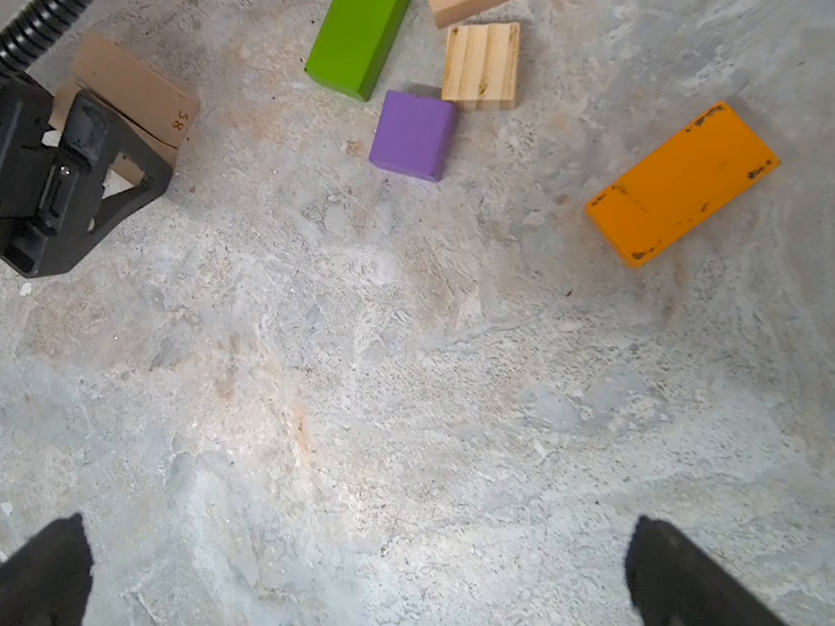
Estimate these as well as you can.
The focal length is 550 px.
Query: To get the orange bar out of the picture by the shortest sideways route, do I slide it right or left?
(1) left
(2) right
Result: 2
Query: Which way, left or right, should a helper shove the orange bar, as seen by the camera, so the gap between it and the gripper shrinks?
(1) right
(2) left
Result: 2
